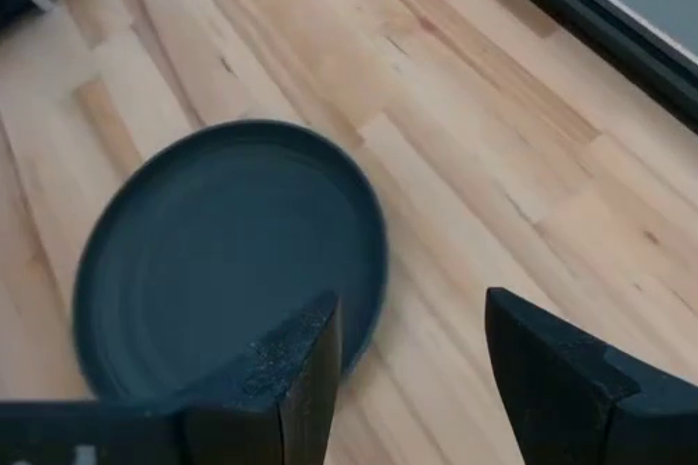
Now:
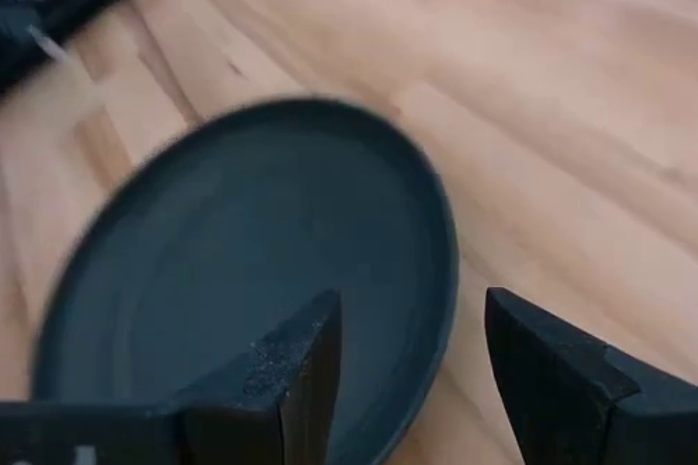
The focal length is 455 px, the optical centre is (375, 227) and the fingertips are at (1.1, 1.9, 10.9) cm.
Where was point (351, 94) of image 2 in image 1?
[325, 116]
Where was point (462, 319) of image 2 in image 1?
[389, 305]
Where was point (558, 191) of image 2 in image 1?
[466, 227]
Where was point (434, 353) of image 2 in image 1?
[368, 327]
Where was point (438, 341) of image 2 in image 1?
[371, 319]
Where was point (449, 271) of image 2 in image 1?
[382, 273]
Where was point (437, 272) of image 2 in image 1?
[374, 275]
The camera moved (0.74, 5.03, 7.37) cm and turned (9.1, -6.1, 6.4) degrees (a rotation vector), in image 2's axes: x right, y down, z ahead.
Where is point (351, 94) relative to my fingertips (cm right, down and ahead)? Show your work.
Match in image 1: (325, 116)
Lens distortion: small
Corrected for the turn = (325, 116) rotated by (-9.1, 6.1, -6.4) degrees = (367, 194)
Parallax in y = 194 - 94 = 100 px
Pixels from centre = 194 - 227 = -33 px
Depth = (focal length * move down - pixels from centre * move ahead) / parallax = (455 * 5.03 - (-33) * 7.37) / 100 = (2288.65 - (-243.21)) / 100 = 2531.86 / 100 = 25.3 cm
Right of the camera = (x - centre x) * depth / focal length = (351 - 375) * 25.3 / 455 = -1.3 cm
Down from the camera = (y - centre y) * depth / focal length = (94 - 227) * 25.3 / 455 = -7.4 cm
From the fingertips = (right, down, depth) - fingertips = (-1.3, -7.4, 25.3) - (1.1, 1.9, 10.9) = (-2.4, -9.3, 14.4) cm
Would closing now pinch that exact spot? no
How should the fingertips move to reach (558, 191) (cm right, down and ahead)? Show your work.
Match in image 1: (466, 227)
Lens distortion: small
Corrected for the turn = (466, 227) rotated by (-9.1, 6.1, -6.4) degrees = (523, 287)
Parallax in y = 287 - 191 = 96 px
Pixels from centre = 287 - 227 = 60 px
Depth = (focal length * move down - pixels from centre * move ahead) / parallax = (455 * 5.03 - 60 * 7.37) / 96 = (2288.65 - 442.2) / 96 = 1846.45 / 96 = 19.2 cm
Right of the camera = (x - centre x) * depth / focal length = (558 - 375) * 19.2 / 455 = 7.7 cm
Down from the camera = (y - centre y) * depth / focal length = (191 - 227) * 19.2 / 455 = -1.5 cm
From the fingertips = (right, down, depth) - fingertips = (7.7, -1.5, 19.2) - (1.1, 1.9, 10.9) = (6.6, -3.4, 8.3) cm
Would closing now pinch that exact spot? no
